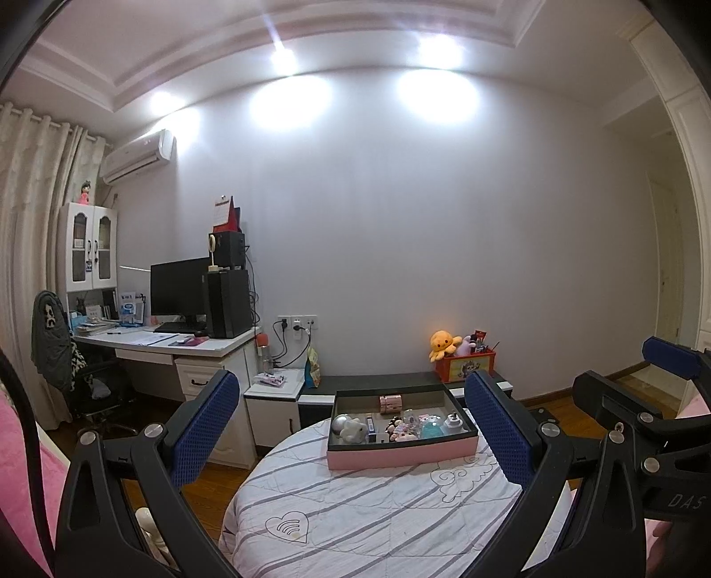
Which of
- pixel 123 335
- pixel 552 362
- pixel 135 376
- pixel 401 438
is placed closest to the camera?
pixel 401 438

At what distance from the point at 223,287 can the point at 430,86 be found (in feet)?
6.14

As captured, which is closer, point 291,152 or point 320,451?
point 320,451

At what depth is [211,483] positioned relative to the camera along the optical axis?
1.01 m

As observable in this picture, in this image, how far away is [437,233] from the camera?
1.52 metres

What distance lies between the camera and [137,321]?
1.63 m

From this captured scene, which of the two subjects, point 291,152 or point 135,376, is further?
point 135,376

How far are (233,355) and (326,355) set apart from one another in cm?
57.3

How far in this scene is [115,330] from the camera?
1.44 metres

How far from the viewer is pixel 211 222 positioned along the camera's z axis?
1.60 m

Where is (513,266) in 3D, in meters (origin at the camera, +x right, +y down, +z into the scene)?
(1.031, -0.163, 1.501)

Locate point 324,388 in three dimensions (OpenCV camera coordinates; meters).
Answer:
(-0.137, 0.522, 1.433)

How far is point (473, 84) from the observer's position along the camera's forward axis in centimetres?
143.4

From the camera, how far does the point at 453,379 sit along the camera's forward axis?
1.37 meters

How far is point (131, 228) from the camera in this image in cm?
165.5

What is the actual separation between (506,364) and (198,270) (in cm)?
203.7

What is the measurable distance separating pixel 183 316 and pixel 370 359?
4.092ft

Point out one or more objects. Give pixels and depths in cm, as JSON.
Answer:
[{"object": "round counter", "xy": [356, 525], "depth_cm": 27.2}, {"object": "shallow rectangular box", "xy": [400, 458], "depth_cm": 40.2}]
